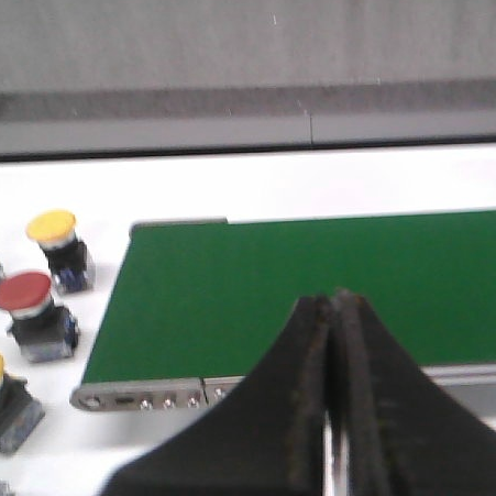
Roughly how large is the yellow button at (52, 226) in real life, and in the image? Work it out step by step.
Actual span ≈ 3.6 cm
Edge pixels: (28, 226), (74, 226)
Span in the image = 74 - 28 = 46 px
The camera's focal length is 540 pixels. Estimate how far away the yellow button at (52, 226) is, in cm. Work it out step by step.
Distance from the camera = focal length × actual span / span in the image = 540 × 3.6 / 46 = 42.3 cm
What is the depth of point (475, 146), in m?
0.65
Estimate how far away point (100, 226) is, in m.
0.55
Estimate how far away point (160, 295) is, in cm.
38.8
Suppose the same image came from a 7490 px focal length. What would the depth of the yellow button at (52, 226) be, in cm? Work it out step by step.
Distance from the camera = focal length × actual span / span in the image = 7490 × 3.6 / 46 = 586.2 cm
